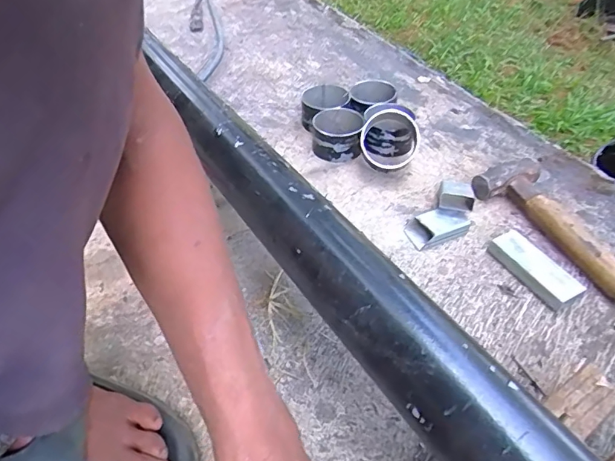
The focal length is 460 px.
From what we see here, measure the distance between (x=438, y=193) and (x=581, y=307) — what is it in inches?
7.98

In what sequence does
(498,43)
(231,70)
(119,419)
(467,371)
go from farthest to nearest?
(498,43)
(231,70)
(119,419)
(467,371)

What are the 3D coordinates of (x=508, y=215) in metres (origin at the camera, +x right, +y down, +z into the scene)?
(0.246, -0.018, 0.573)

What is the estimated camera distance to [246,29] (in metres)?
0.988

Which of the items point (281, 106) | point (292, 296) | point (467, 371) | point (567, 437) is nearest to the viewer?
point (567, 437)

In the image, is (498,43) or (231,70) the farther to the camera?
(498,43)

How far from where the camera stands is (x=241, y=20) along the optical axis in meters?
1.026

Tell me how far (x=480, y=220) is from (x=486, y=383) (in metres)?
0.314

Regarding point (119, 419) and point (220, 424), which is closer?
point (220, 424)

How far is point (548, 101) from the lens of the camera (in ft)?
4.810

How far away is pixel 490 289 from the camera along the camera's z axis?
1.633 feet

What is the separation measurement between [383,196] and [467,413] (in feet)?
1.198

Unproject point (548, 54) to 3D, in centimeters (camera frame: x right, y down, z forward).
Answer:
(94.9, -69.1, 185.3)

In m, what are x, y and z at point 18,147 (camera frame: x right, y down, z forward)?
(-0.077, -0.022, 0.123)

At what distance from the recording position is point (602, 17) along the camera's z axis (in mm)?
1706

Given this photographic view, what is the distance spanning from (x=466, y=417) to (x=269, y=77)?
2.342 feet

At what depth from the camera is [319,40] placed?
0.936 m

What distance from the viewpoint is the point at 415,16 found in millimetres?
2020

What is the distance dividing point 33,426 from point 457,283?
1.329ft

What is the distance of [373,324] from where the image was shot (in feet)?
1.075

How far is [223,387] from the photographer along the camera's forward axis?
0.245 metres

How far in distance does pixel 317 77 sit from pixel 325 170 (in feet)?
0.867

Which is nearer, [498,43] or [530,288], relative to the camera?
[530,288]
